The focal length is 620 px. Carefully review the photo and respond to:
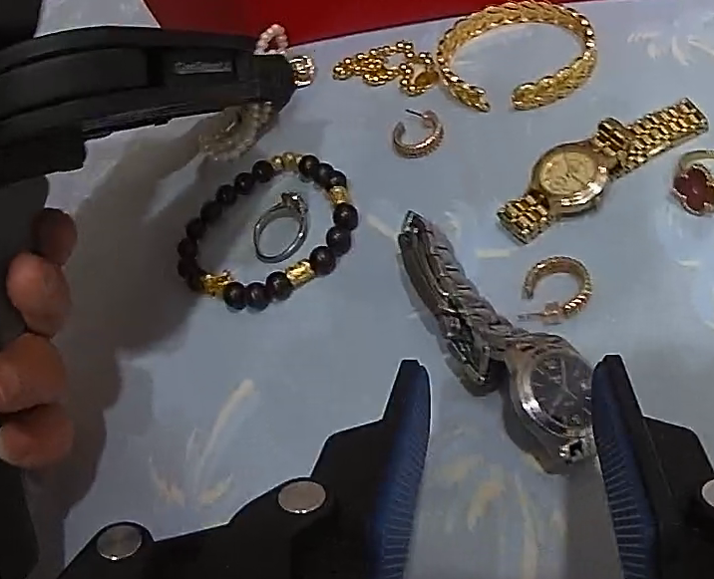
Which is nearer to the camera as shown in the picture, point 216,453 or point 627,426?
point 627,426

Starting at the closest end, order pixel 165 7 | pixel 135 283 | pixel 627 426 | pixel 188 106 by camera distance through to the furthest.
pixel 627 426
pixel 188 106
pixel 135 283
pixel 165 7

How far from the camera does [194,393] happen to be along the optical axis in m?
0.185

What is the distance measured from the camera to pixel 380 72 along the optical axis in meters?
0.232

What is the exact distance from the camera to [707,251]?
140 mm

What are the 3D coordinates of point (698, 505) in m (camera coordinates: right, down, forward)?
(0.040, 0.028, 0.064)

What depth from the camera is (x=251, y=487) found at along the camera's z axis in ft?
0.529

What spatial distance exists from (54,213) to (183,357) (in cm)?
6.2

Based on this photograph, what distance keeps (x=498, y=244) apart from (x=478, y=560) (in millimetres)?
86

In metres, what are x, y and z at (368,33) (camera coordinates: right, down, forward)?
(0.002, -0.110, 0.253)

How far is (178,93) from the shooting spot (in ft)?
0.475

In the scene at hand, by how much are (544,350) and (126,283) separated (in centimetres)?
15.9

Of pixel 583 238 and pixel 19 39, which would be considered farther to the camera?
pixel 583 238

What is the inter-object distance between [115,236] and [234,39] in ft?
0.400

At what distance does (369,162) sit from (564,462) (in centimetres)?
12.1

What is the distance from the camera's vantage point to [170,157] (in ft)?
0.851

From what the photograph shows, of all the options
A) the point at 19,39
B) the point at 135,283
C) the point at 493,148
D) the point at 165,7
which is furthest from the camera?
the point at 165,7

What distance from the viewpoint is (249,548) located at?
73 millimetres

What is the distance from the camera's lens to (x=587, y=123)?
0.179m

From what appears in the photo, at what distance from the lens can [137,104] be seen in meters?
0.133

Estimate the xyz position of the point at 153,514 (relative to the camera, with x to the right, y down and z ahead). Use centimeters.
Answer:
(-6.3, 6.6, 16.9)

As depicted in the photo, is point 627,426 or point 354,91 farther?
point 354,91
